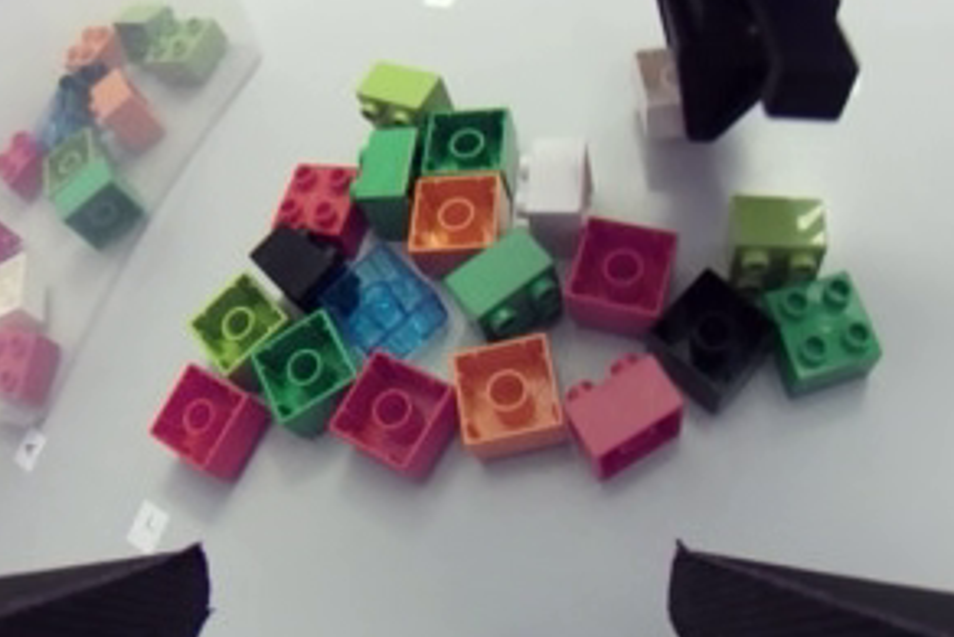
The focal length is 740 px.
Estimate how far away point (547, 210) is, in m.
0.239
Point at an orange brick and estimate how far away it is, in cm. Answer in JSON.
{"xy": [508, 383], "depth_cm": 23.5}
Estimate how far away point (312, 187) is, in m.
0.285
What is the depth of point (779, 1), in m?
0.148
